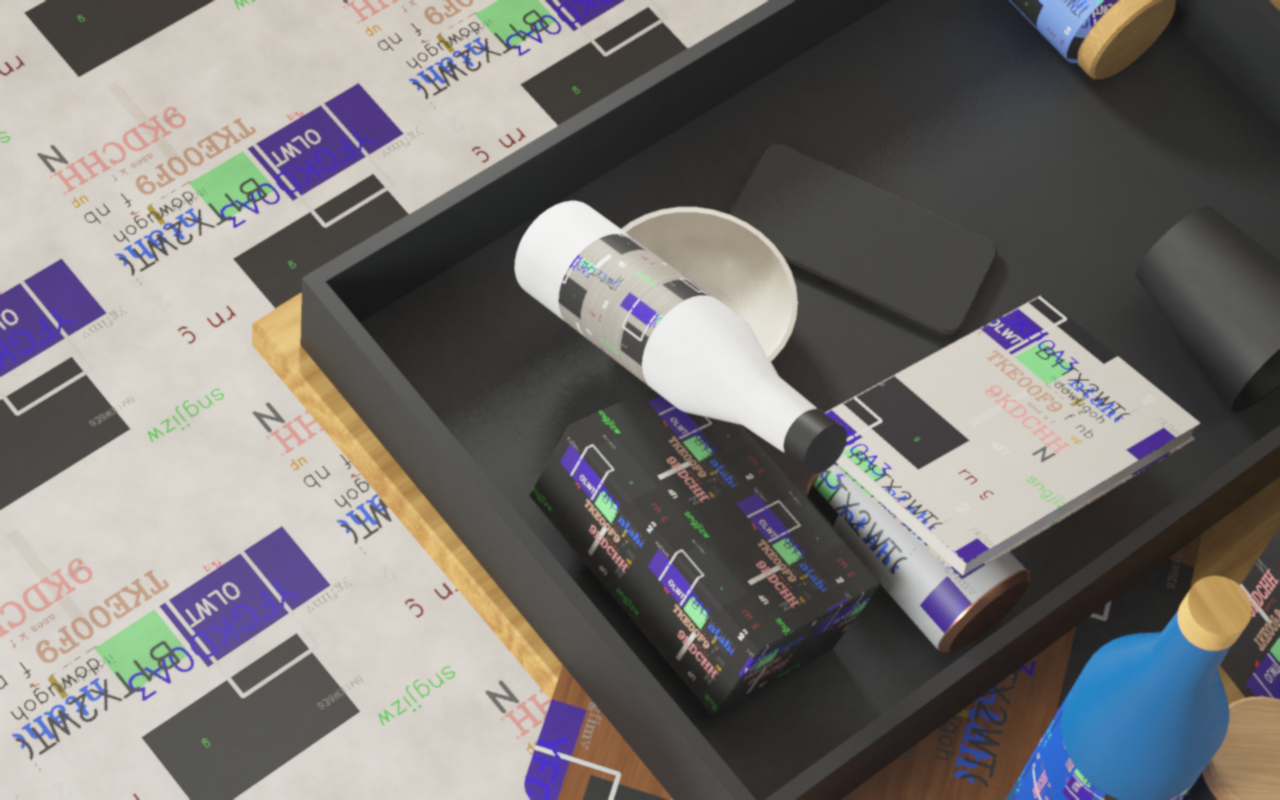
In camera coordinates, the book near (x=1005, y=435) has a depth of 5.4 feet.
Given the bottle near (x=1144, y=709) and the spot at (x=1079, y=528), the farther one from the lens is the spot at (x=1079, y=528).
Comparing the spot at (x=504, y=183) with the spot at (x=332, y=715), the nearer to the camera is the spot at (x=504, y=183).
When the spot at (x=360, y=233) and the spot at (x=871, y=612) are compared by distance to the camera, the closer is the spot at (x=871, y=612).
In the real scene, the book near (x=1005, y=435) and the bottle near (x=1144, y=709) are separated by 0.8 feet, point to point.
